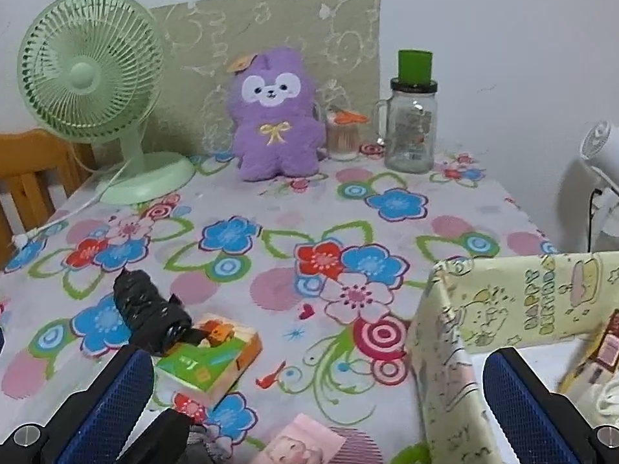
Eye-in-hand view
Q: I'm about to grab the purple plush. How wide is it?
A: About 0.125 meters.
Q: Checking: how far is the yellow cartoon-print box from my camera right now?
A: About 0.257 meters.
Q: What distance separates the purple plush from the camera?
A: About 0.569 meters.
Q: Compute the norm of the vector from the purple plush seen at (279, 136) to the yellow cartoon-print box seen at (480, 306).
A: About 0.404 meters.
